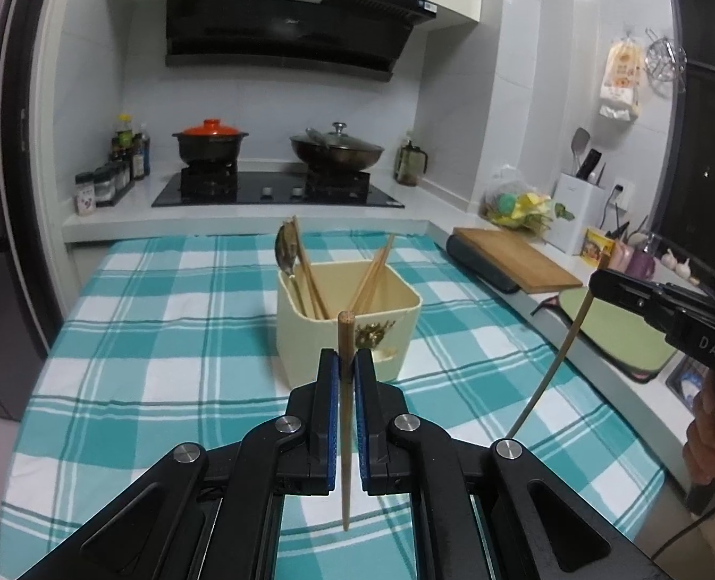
How far off is the orange lid at (x=210, y=129) from whoever took this picture?
A) 149.1 cm
B) 266.1 cm
C) 83.5 cm
D) 46.8 cm
C)
How far off is the cream square holder at (x=310, y=348) from whoever took this picture?
A) 35.5 cm
B) 59.3 cm
C) 99.2 cm
D) 165.8 cm
A)
How far off is the spoon at (x=287, y=250) from whoever took this picture?
A) 20.4 cm
B) 40.0 cm
C) 78.5 cm
B)
How far off is the wok at (x=337, y=150) from whoever took this picture?
A) 409.4 cm
B) 194.0 cm
C) 91.9 cm
C)
How far off is the wooden cutting board at (x=515, y=258) from whoever took this picture?
A) 43.1 cm
B) 71.2 cm
C) 117.5 cm
B)
How far off is the range hood at (x=292, y=22) from whoever took this picture?
A) 82.4 cm
B) 58.3 cm
A)
Straight-line distance, the wooden cutting board at (x=515, y=258) to the spoon at (x=287, y=250)?
A) 118.8 cm
B) 55.8 cm
B)
Ranking the point at (x=367, y=127) and the point at (x=477, y=44) by distance from the camera, which comes out farther?
A) the point at (x=477, y=44)
B) the point at (x=367, y=127)
B)
